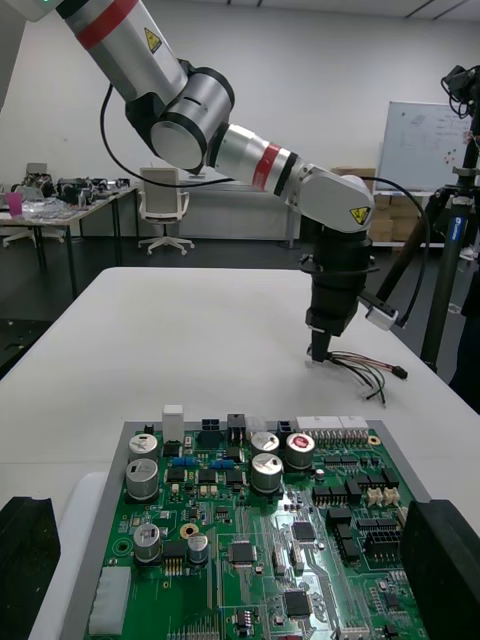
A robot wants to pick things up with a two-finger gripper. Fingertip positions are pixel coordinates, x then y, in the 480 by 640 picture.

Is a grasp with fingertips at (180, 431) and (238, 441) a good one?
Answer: No

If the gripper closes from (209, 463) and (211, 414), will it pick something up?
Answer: Yes

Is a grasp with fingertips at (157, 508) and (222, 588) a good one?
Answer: Yes

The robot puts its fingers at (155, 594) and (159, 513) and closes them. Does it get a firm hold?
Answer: Yes

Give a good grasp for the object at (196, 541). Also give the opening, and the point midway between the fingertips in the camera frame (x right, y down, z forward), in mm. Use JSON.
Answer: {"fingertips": [[166, 584], [174, 521]], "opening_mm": 33, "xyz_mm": [-31, 112, 190]}

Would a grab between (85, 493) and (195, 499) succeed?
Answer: Yes

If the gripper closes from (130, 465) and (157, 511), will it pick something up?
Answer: No

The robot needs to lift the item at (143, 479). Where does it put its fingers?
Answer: [[107, 492], [177, 481]]

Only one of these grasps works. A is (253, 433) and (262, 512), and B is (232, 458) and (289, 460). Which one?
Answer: A

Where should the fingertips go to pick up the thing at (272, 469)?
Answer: [[229, 479], [300, 482]]

